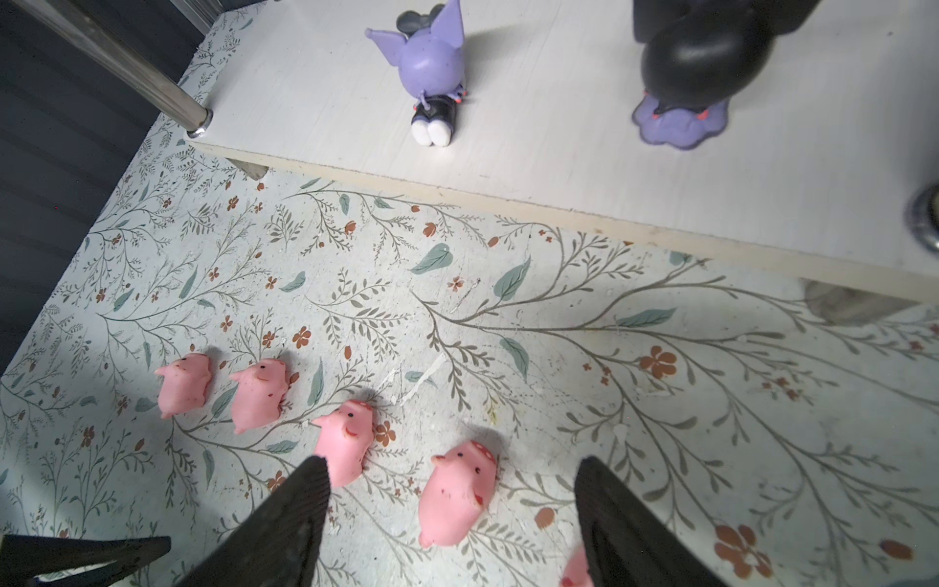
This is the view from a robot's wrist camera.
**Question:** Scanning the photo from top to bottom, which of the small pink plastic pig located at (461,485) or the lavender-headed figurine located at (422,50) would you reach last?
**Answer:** The small pink plastic pig

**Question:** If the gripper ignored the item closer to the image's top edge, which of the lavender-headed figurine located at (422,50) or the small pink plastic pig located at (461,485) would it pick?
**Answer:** The small pink plastic pig

